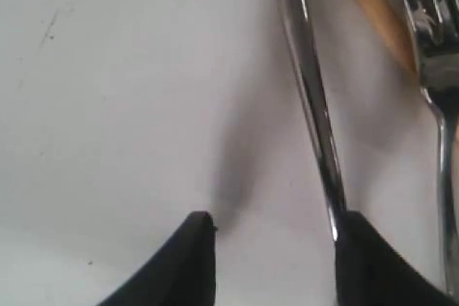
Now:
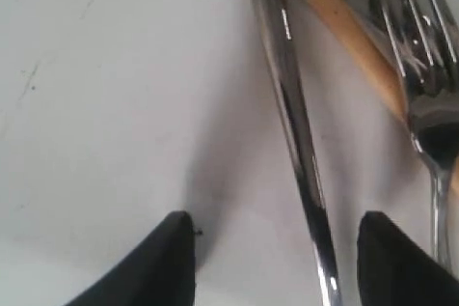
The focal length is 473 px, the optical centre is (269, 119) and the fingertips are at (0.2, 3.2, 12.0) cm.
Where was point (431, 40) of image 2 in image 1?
out of view
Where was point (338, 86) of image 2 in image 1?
[349, 39]
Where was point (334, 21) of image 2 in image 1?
out of view
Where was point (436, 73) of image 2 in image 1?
[445, 30]
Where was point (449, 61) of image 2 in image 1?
[457, 18]
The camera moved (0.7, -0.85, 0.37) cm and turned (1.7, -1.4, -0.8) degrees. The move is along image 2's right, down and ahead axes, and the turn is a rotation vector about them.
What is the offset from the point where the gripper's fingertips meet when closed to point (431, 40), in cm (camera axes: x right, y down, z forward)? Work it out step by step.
In image 1: out of view, so can't triangulate
Estimated depth ≈ 12.1 cm
Right of the camera = (x − centre x) × depth ÷ focal length = (431 − 269) × 12.1 ÷ 473 = 4.1 cm
Down from the camera = (y − centre y) × depth ÷ focal length = (40 − 119) × 12.1 ÷ 473 = -2.0 cm
Offset = (right, down, depth) − fingertips = (4.1, -2.0, 12.1) − (0.2, 3.2, 12.0) = (3.9, -5.2, 0.1) cm
Between the fingers? no
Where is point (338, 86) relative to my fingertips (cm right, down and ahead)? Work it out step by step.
In image 1: (349, 39)
Lens distortion: small
With the camera's turn undone = (349, 39) rotated by (-1.7, 1.4, 0.8) degrees = (362, 54)
Disparity in y = 54 − 86 = -32 px
Pixels from centre = 54 − 119 = -65 px
Depth = (focal length × move down − pixels from centre × move ahead) ÷ disparity = (473 × (-0.85) − (-65) × 0.37) ÷ (-32) = (-402.05 − (-24.05)) ÷ (-32) = -378 ÷ (-32) = 11.8 cm
Right of the camera = (x − centre x) × depth ÷ focal length = (338 − 269) × 11.8 ÷ 473 = 1.7 cm
Down from the camera = (y − centre y) × depth ÷ focal length = (86 − 119) × 11.8 ÷ 473 = -0.8 cm
Offset = (right, down, depth) − fingertips = (1.7, -0.8, 11.8) − (0.2, 3.2, 12.0) = (1.5, -4.0, -0.2) cm
Between the fingers? no
